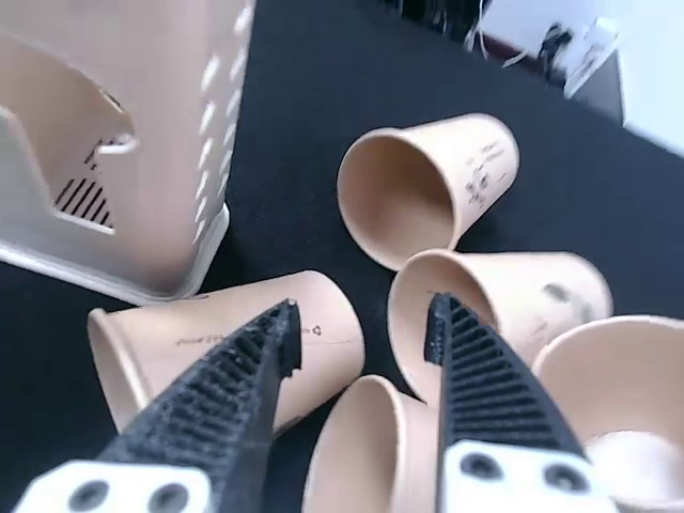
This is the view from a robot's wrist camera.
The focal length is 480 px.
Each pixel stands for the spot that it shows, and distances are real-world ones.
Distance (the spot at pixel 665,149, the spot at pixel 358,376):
33.9 cm
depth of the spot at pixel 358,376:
21.8 cm
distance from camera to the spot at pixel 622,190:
36.1 cm
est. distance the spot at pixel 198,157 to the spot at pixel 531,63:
130.6 cm
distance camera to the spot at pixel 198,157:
15.5 cm
